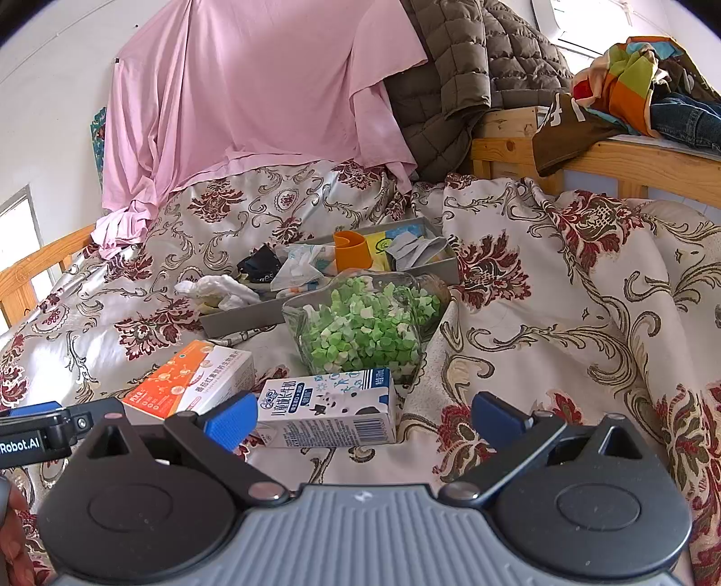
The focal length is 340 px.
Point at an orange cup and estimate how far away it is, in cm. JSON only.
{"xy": [352, 252], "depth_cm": 40.9}
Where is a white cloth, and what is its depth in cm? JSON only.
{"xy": [216, 288], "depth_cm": 38.3}
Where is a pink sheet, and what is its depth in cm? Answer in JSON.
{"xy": [253, 90], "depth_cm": 90.5}
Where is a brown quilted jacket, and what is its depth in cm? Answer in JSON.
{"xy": [455, 67], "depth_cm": 58.7}
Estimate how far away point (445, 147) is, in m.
0.738
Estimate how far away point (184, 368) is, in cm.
28.1
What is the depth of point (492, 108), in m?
0.643
